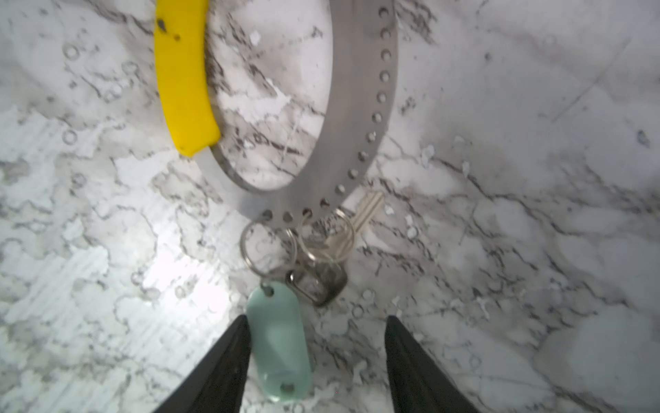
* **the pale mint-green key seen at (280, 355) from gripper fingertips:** 0.017 metres
